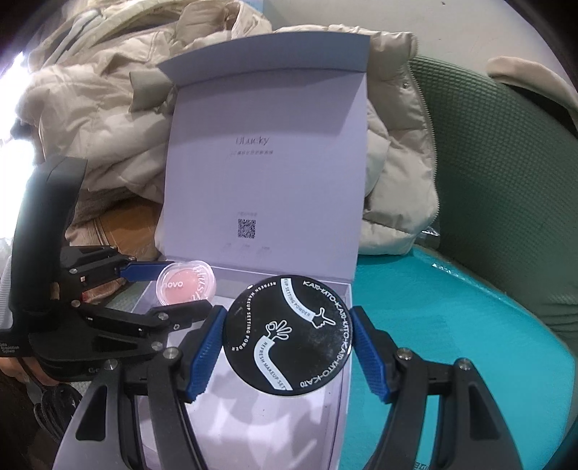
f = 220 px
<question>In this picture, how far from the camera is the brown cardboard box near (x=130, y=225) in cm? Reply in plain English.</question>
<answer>From the viewpoint of this photo, the brown cardboard box near (x=130, y=225) is 28.7 centimeters away.</answer>
